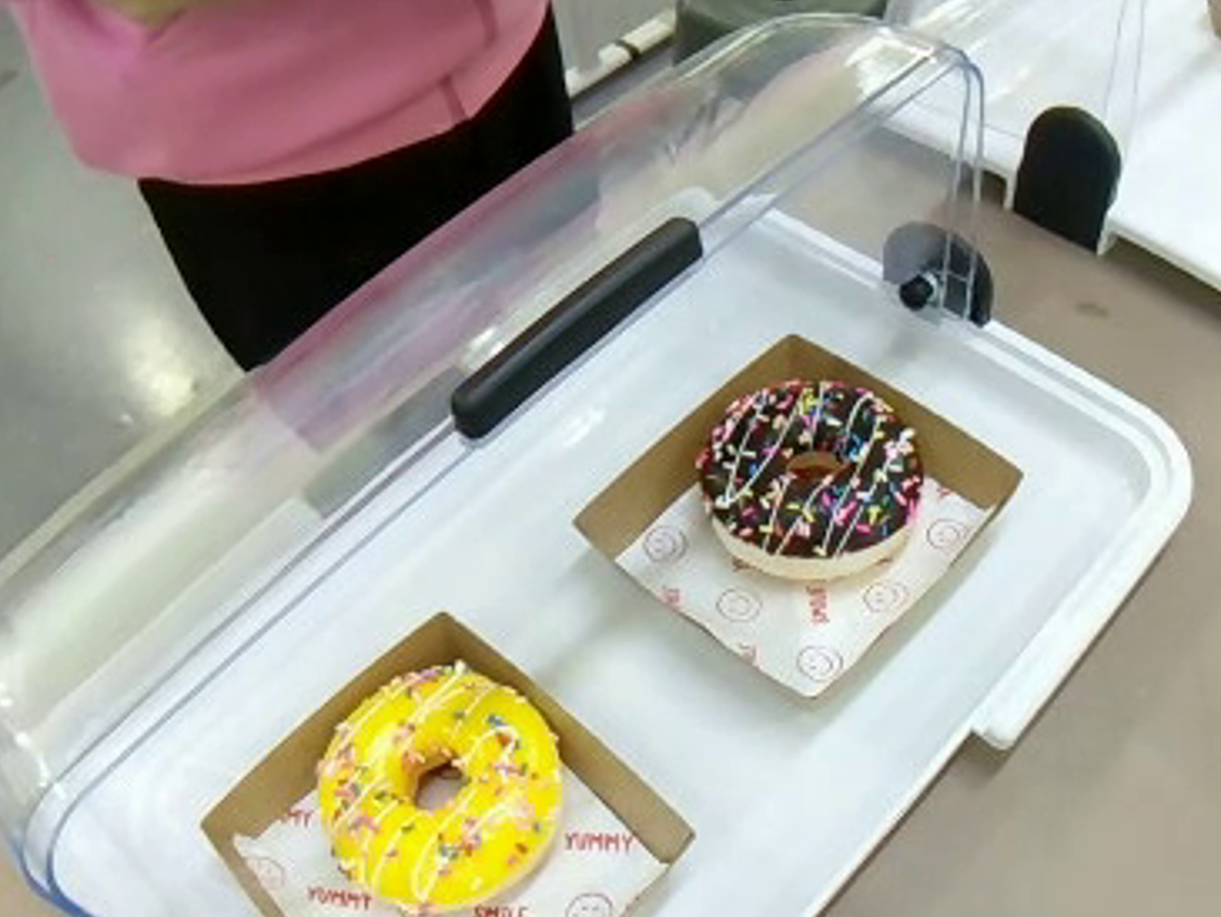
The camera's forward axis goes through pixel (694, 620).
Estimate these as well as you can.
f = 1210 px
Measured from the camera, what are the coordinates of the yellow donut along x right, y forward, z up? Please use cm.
(-8.6, 42.1, -8.3)
